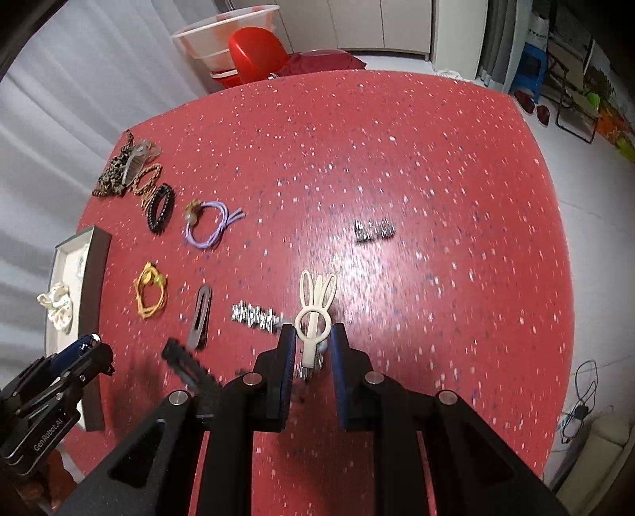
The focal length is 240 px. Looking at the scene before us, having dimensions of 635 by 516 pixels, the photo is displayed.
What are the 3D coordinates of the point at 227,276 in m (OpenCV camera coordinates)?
(-0.073, 0.006, 0.204)

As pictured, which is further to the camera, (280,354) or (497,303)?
(497,303)

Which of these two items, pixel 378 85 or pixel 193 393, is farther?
pixel 378 85

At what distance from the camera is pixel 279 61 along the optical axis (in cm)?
62.9

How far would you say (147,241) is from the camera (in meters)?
0.241

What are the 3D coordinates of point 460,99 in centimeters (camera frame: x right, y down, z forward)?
(18.9, -21.6, 20.9)

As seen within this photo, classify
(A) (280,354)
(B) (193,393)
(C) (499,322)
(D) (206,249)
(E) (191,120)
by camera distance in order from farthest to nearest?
(E) (191,120) > (D) (206,249) > (B) (193,393) > (C) (499,322) > (A) (280,354)

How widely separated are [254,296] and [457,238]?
0.172 meters

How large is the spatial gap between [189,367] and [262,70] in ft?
2.479

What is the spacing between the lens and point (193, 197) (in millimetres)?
241

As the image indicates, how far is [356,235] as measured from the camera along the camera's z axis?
0.188 m

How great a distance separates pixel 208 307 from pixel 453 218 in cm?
22.3

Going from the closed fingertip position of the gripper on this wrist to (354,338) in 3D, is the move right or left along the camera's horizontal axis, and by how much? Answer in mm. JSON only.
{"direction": "right", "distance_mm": 29}

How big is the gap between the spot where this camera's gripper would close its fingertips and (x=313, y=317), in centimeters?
1.1

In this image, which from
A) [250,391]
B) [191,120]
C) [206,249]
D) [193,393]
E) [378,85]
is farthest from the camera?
[191,120]

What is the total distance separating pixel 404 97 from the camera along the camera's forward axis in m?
0.224

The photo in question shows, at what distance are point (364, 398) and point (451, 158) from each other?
225 millimetres

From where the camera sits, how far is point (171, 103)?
68.0cm

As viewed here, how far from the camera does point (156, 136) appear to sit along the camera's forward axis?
31.8 cm

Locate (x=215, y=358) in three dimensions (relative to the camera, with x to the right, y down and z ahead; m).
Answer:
(-0.081, 0.074, 0.186)

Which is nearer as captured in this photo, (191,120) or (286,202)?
(286,202)

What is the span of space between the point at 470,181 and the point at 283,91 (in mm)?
263

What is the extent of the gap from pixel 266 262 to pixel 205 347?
91 millimetres

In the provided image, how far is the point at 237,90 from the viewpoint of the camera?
296mm

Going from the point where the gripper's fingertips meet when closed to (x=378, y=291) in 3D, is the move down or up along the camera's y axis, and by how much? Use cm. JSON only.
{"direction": "up", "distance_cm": 2.1}

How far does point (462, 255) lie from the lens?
0.547 feet

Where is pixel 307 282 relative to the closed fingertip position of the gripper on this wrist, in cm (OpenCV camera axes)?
(-0.3, -2.9, 1.4)
